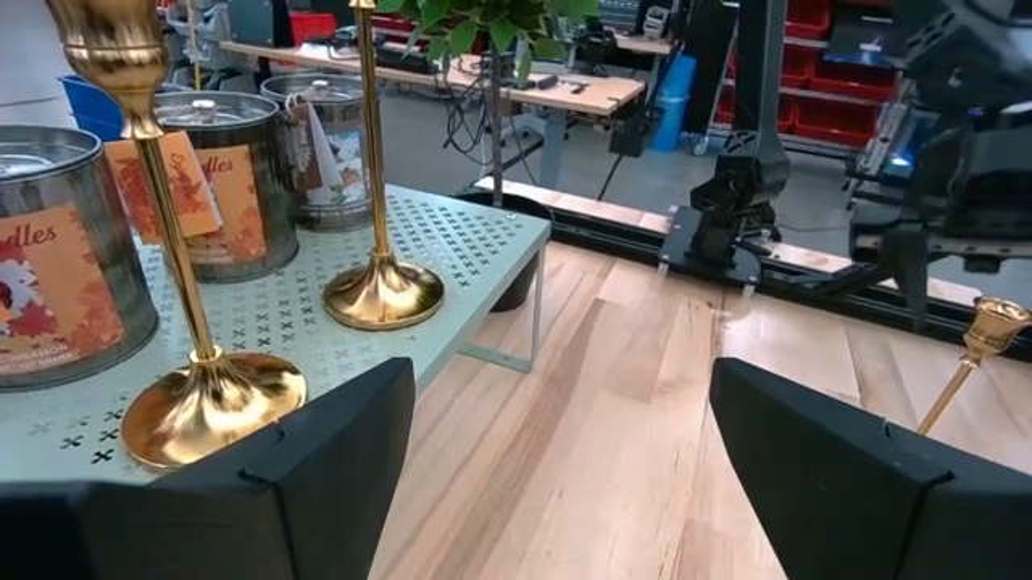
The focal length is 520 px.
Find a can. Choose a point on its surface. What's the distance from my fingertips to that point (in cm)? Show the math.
Where the fingertips would meet: pixel (568, 386), depth ≈ 11.0 cm
Can: pixel (76, 306), depth ≈ 21.3 cm
Forward = object depth - fingertip depth = 21.3 - 11.0 = 10.3 cm
Right of the fingertips ≈ -19.3 cm
Down from the fingertips ≈ -1.4 cm
Total distance = sqrt(forward^2 + right^2 + down^2) = sqrt(10.3^2 + (-19.3)^2 + (-1.4)^2) = 21.9 cm
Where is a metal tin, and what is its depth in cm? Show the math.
Pixel: (331, 200)
Edge pixels: (310, 74), (323, 229)
Apparent size = sqrt((323 - 310)^2 + (229 - 74)^2) = 156 px
Actual size ≈ 10.4 cm
Depth = focal length * actual size / apparent size = 520 * 10.4 / 156 = 34.7 cm
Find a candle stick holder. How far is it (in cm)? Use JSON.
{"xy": [223, 395], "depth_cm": 20.2}
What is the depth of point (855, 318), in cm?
62.7
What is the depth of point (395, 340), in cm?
26.8
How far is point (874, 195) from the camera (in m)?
3.65
